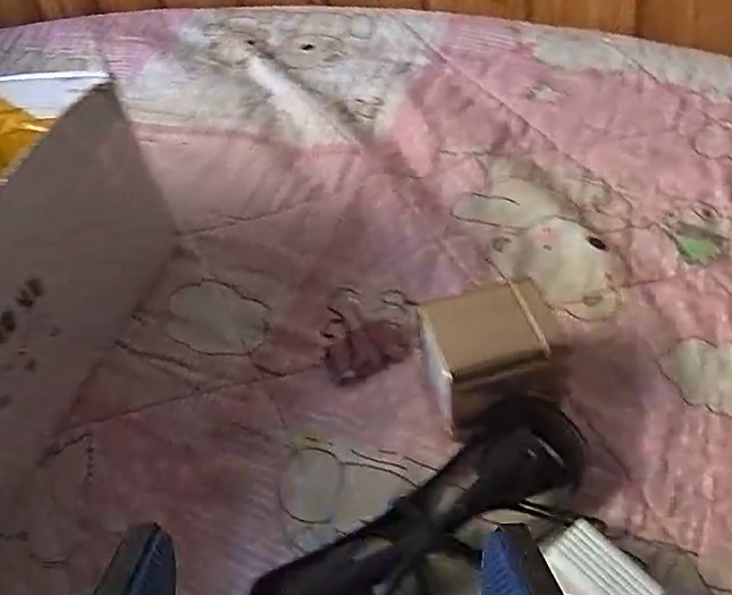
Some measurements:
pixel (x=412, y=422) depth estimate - 30.2 cm.
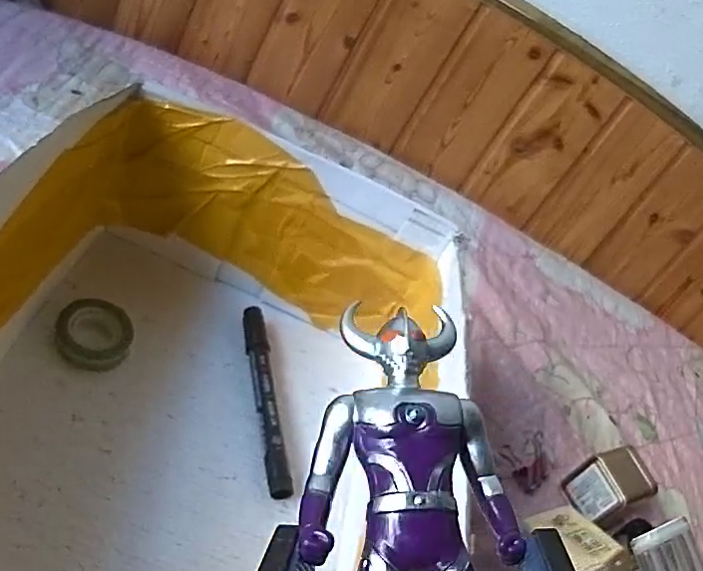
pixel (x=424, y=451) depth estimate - 11.6 cm.
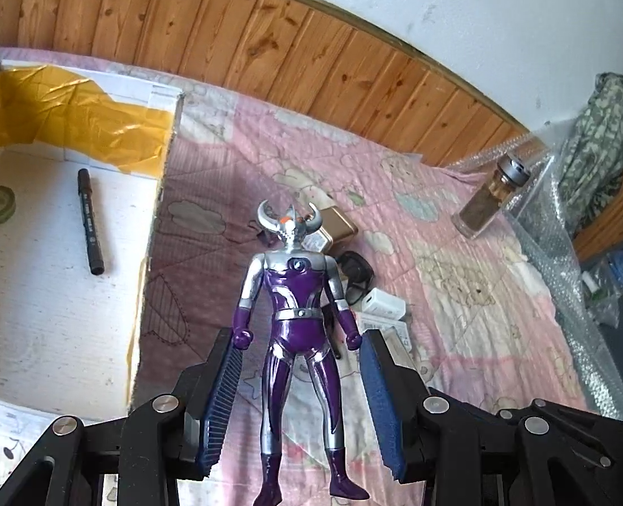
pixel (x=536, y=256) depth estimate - 75.6 cm.
